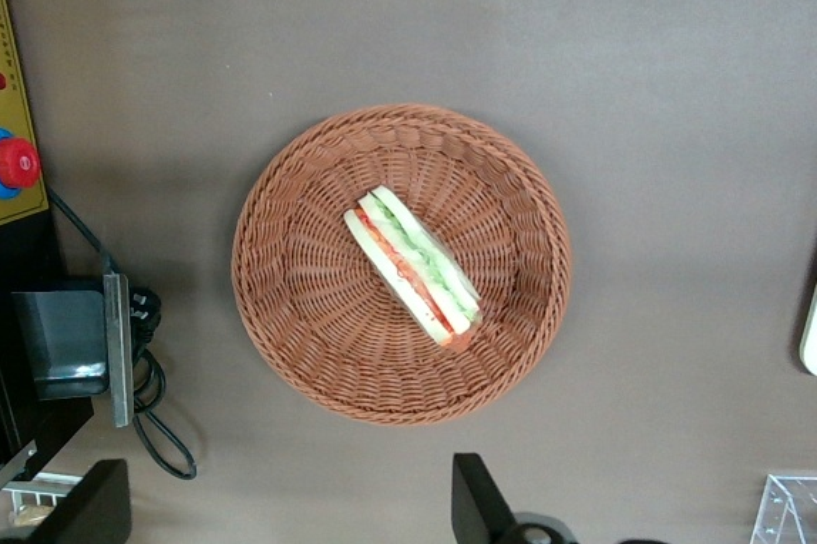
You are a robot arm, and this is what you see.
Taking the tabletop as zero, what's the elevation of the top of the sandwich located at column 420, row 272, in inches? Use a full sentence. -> Measured up from the tabletop, the highest point of the sandwich located at column 420, row 272 is at 5.1 in.
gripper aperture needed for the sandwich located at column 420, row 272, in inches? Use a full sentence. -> The breadth of the sandwich located at column 420, row 272 is about 2.0 in.
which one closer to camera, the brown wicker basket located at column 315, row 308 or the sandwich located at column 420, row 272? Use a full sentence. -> Of the brown wicker basket located at column 315, row 308 and the sandwich located at column 420, row 272, the shallower in depth is the sandwich.
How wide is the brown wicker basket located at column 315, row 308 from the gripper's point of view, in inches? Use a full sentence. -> The brown wicker basket located at column 315, row 308 measures 11.3 in across.
